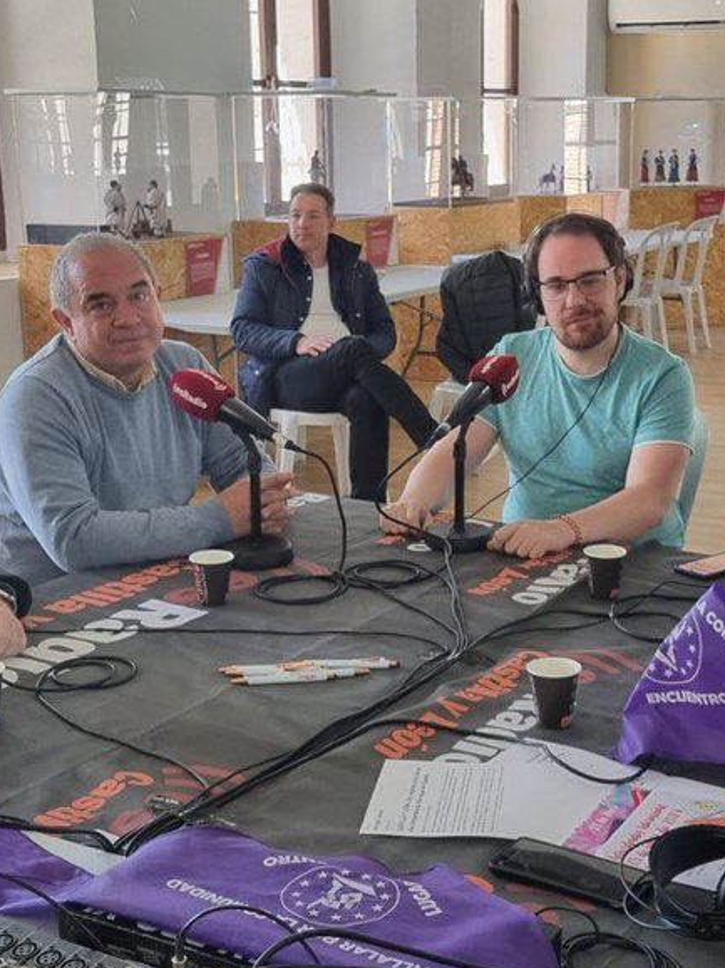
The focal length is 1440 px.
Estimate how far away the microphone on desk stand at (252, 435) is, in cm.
238.9
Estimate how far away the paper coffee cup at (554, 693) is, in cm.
169.6
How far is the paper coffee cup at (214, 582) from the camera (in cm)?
220.5
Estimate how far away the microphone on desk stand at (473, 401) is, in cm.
249.4
